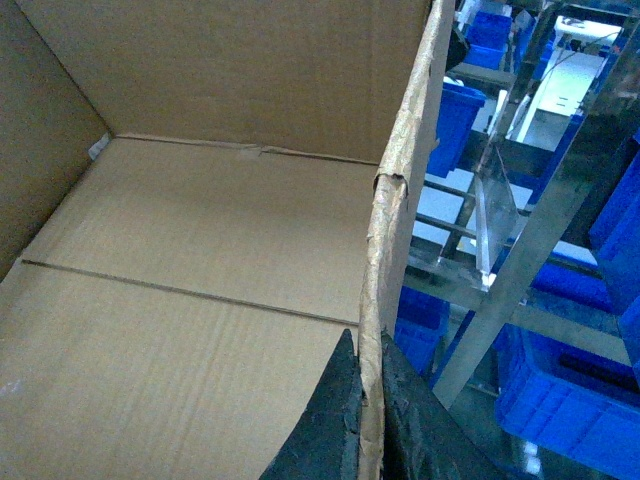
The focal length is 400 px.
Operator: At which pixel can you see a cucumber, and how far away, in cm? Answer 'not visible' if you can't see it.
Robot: not visible
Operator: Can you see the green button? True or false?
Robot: False.
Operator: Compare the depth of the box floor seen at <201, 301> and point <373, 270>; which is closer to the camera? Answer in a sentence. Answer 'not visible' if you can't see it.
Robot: Comparing how far the box floor seen at <201, 301> and point <373, 270> are from the camera, the nearer is point <373, 270>.
